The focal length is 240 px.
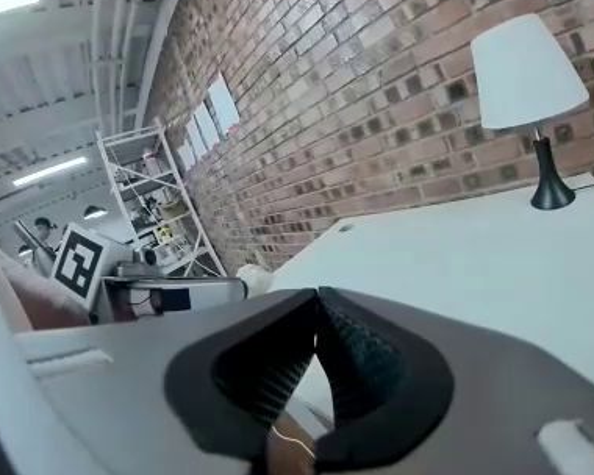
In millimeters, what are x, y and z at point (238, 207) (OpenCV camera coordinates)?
(-396, -196, 1572)

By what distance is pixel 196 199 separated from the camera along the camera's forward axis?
2.179 meters

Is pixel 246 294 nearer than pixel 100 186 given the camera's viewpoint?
Yes

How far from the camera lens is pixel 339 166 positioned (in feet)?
2.686

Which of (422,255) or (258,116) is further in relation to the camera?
(258,116)

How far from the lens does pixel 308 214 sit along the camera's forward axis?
1.088 m

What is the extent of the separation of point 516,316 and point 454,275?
137 millimetres

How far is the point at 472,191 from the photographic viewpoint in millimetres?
542

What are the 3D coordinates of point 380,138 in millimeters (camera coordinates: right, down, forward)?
(259, -298, 650)

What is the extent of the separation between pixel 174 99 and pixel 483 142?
6.862 feet

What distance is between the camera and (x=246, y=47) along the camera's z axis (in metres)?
0.824

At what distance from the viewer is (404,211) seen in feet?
2.341

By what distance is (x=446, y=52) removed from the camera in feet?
1.280

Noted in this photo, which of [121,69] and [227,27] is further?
[121,69]

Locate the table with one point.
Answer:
[500, 277]

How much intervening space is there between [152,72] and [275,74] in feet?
6.390

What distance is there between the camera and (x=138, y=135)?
1.950 m

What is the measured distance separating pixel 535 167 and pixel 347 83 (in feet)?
1.926
